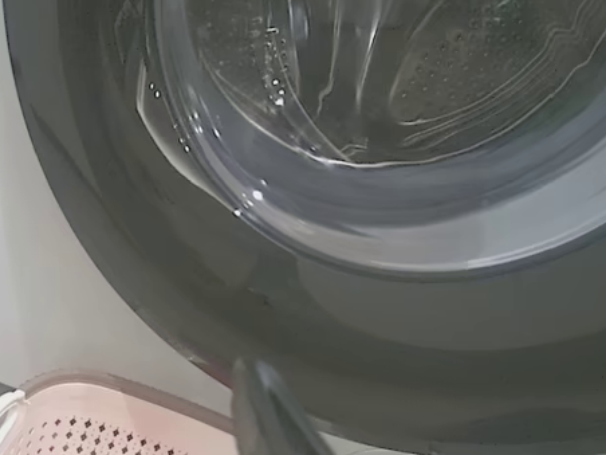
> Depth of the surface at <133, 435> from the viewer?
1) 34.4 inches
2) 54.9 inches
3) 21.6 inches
3) 21.6 inches
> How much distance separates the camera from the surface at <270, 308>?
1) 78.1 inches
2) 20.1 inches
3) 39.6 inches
2) 20.1 inches
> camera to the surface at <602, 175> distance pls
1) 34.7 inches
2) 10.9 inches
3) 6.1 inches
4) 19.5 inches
4) 19.5 inches
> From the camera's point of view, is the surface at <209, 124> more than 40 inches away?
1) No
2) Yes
1) No
